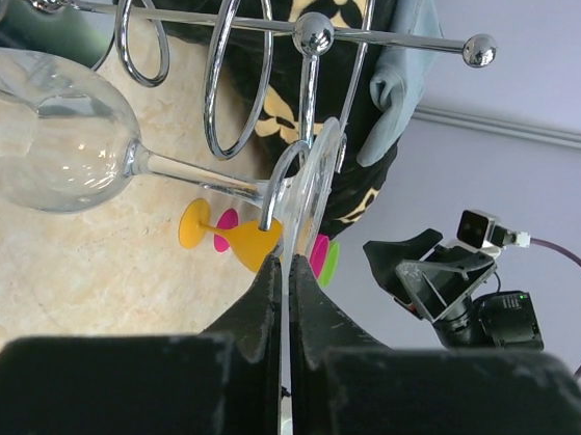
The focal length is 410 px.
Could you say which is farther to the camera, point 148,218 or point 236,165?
point 236,165

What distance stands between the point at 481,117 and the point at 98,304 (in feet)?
3.234

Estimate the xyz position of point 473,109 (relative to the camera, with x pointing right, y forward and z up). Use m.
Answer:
(0.464, 1.028, 0.275)

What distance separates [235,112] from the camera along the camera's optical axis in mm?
600

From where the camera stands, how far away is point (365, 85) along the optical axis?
0.517 meters

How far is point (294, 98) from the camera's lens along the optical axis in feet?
1.659

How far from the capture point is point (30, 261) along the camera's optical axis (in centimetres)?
34.8

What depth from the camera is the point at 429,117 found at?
1085 mm

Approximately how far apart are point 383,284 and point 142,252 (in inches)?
11.53

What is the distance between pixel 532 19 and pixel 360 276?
65.6 cm

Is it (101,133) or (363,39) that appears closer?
(101,133)

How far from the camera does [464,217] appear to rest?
520mm

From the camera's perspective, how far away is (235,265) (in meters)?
0.754

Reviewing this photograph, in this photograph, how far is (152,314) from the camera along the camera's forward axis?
0.544 meters

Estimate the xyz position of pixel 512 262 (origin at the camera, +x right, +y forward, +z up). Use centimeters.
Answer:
(52.5, 96.1, -10.5)

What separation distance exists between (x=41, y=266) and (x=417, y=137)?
38.03 inches

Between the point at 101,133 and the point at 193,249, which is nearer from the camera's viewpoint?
the point at 101,133
